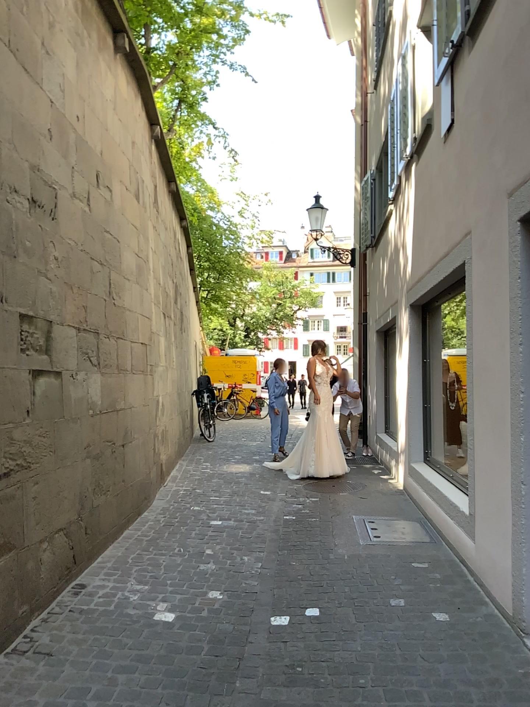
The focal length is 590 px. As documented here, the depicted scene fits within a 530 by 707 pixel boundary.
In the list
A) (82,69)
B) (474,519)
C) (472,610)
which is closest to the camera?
(472,610)

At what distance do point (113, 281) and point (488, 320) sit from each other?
3035mm

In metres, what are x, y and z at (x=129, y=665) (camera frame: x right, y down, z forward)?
(-0.63, 1.44, 2.70)

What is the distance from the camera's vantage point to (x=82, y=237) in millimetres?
4215

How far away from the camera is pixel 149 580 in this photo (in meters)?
3.74

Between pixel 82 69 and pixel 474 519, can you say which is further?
pixel 82 69

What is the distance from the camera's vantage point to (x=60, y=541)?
3551 millimetres

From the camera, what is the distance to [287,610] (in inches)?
130

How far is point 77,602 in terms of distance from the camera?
132 inches

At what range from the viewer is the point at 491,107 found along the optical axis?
3.31 meters

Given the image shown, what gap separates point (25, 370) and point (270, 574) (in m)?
2.04

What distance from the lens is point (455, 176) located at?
412 centimetres

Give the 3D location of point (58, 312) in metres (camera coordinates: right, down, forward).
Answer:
(-1.30, -0.25, 3.68)

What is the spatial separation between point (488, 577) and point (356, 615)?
0.80 meters

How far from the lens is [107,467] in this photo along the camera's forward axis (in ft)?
14.9

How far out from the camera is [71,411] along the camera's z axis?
12.6ft

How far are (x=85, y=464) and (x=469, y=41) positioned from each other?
3.73 meters

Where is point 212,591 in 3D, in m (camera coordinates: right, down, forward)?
(-0.33, 1.46, 3.60)

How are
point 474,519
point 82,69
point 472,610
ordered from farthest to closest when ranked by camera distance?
point 82,69 > point 474,519 > point 472,610

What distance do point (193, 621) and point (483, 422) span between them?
1.99 m

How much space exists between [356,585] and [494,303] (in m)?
1.88
